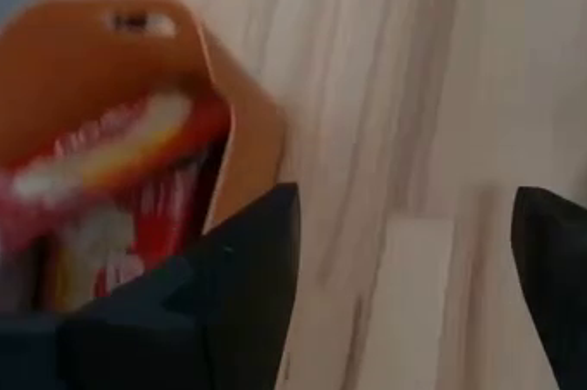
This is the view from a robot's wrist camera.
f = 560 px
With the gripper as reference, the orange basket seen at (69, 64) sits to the left.
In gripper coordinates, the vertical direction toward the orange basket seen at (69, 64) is down.
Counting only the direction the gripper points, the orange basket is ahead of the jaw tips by 28.3cm.
